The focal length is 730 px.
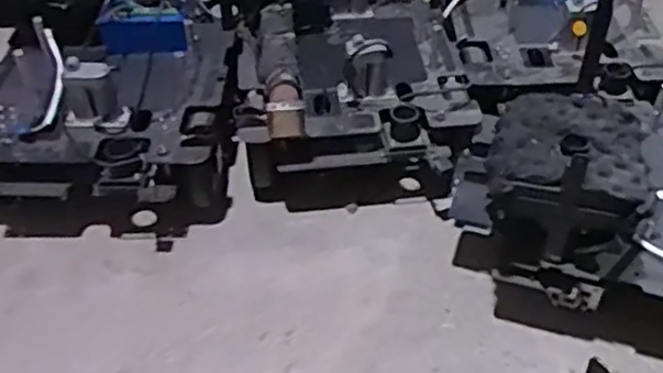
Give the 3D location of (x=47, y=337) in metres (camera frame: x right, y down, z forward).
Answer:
(-0.424, 0.225, 1.157)

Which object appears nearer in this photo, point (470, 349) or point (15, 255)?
point (470, 349)

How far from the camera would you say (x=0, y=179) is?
1206 millimetres

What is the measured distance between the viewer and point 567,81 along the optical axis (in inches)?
52.55

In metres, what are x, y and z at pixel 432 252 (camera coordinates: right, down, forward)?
(0.176, 0.115, 1.270)

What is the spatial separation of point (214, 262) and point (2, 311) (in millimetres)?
325

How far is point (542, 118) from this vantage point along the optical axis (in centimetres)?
105.2

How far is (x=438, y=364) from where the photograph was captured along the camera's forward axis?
1.110m

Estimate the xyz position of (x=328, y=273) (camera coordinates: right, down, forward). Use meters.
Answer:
(-0.004, 0.146, 1.248)

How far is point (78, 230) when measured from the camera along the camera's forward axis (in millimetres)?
1278

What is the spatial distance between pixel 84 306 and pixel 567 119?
79.9 centimetres

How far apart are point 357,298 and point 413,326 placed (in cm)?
10.4

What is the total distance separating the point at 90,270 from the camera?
1234 millimetres

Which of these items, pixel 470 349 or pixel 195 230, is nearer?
pixel 470 349

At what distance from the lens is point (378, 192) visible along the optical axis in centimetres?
132.4

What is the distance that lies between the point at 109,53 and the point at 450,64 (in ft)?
2.077

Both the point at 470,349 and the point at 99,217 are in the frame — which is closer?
the point at 470,349

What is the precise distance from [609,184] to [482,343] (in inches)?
13.80

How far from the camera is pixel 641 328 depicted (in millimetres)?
1092

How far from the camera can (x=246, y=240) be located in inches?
50.63

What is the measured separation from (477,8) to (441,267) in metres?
0.621
